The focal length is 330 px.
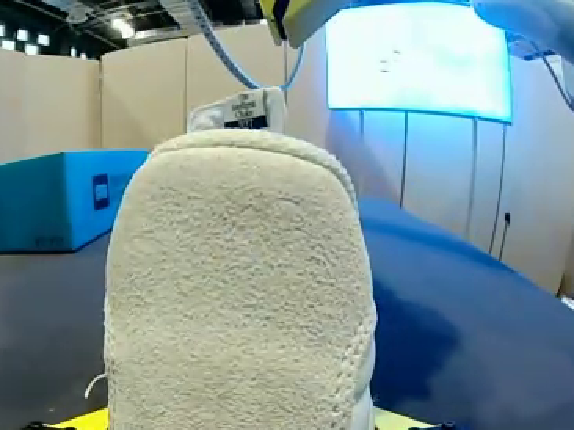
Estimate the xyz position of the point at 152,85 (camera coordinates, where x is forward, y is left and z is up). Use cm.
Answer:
(242.5, 104.0, 110.7)

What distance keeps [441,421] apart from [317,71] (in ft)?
7.563

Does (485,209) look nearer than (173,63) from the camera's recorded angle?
Yes

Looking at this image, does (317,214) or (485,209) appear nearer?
(317,214)

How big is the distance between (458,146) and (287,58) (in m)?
1.299

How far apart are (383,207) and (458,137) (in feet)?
5.156

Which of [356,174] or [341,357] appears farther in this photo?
[356,174]

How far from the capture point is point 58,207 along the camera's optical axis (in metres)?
0.373

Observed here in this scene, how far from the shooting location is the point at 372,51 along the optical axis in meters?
1.704

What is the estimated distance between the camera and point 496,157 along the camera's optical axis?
81.35 inches

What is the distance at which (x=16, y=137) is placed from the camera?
177.1 centimetres

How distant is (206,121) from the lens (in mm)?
196

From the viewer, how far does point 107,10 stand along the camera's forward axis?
4.006 metres

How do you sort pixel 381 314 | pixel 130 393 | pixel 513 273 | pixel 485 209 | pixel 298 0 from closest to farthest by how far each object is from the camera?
pixel 130 393
pixel 298 0
pixel 381 314
pixel 513 273
pixel 485 209

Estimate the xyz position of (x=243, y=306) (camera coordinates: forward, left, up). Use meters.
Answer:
(0.072, 0.010, -0.021)

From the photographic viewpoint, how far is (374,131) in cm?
215.2

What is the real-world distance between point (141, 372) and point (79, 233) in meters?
0.423

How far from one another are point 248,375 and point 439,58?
1.848 metres

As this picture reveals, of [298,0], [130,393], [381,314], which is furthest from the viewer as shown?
[381,314]

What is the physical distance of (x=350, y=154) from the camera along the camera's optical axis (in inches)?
87.22

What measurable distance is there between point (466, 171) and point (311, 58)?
4.230ft

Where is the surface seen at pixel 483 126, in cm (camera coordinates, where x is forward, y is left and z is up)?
(205.6, -142.9, 70.5)

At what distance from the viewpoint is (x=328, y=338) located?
7.3cm
